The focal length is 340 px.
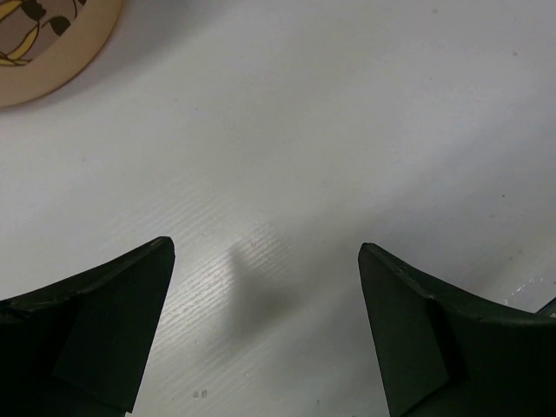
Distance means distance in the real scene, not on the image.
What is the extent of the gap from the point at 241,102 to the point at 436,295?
7.64 inches

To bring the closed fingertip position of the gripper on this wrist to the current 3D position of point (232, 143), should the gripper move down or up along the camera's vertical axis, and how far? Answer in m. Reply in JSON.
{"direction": "up", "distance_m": 0.063}

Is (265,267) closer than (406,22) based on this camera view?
Yes

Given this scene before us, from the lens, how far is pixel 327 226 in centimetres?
22.2

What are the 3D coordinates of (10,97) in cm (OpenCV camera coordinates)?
(-18.1, -7.7, 22.9)

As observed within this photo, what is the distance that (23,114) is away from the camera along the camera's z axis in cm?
24.9

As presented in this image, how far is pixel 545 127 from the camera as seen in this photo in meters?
0.223

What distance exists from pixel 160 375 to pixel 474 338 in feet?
0.673

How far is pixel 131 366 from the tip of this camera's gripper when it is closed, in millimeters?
66

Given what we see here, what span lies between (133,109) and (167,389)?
192 millimetres

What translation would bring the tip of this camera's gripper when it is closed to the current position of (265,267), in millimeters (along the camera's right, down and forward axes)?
(-2, 19, 71)

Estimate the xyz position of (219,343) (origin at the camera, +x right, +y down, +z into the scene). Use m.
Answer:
(-0.037, 0.083, 0.215)

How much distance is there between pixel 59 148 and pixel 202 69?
0.386ft

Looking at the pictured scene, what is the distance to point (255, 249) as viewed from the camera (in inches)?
8.78

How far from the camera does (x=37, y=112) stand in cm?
24.9

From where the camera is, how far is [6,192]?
0.240 m

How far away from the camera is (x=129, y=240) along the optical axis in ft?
0.752

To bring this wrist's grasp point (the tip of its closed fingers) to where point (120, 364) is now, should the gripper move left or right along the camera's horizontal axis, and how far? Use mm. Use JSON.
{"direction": "left", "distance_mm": 42}

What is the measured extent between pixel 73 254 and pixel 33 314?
7.36 inches

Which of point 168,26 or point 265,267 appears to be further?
point 168,26

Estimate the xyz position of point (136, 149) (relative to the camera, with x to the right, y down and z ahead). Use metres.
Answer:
(-0.099, -0.044, 0.239)

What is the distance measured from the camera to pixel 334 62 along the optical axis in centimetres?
24.0

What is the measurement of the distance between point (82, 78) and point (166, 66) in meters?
0.064

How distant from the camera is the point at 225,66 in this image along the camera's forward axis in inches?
9.64

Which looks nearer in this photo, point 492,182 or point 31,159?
point 492,182
